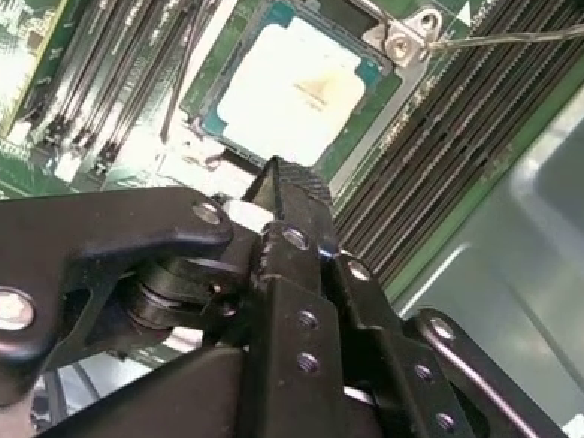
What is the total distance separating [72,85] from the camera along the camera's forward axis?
8.32 inches

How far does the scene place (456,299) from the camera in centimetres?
23.6

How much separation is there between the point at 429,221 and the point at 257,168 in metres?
0.075

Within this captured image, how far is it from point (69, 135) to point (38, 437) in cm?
17.3

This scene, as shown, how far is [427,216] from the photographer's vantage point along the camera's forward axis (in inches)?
9.76

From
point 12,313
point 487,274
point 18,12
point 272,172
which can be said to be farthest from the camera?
point 487,274

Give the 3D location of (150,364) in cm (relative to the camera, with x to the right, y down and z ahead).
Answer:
(-6.8, 7.0, 27.9)

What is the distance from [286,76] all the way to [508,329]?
4.55 inches

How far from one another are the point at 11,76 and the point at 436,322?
0.577ft

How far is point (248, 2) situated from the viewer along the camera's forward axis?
8.12 inches

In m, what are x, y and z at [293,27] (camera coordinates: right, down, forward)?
(0.000, -0.066, 0.205)

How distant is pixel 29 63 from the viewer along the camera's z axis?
21.1 centimetres

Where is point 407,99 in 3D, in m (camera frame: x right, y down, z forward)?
(0.043, -0.045, 0.227)

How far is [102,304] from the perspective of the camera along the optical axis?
10.2 cm

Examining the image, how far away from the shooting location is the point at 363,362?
4.15 inches

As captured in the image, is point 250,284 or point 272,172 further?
point 272,172

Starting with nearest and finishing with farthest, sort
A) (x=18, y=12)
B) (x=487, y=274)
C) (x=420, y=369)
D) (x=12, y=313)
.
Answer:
(x=12, y=313), (x=420, y=369), (x=18, y=12), (x=487, y=274)

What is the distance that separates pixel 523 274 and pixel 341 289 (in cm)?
11.0

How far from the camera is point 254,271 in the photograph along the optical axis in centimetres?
11.4

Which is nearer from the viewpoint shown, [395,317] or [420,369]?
[420,369]

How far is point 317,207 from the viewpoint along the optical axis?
6.15 inches

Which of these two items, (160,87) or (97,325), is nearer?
(97,325)

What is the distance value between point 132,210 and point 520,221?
0.545ft
